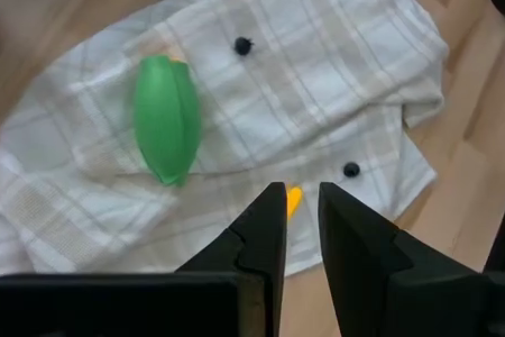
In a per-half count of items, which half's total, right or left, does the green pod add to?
left
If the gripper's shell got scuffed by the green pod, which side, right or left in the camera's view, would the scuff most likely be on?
left
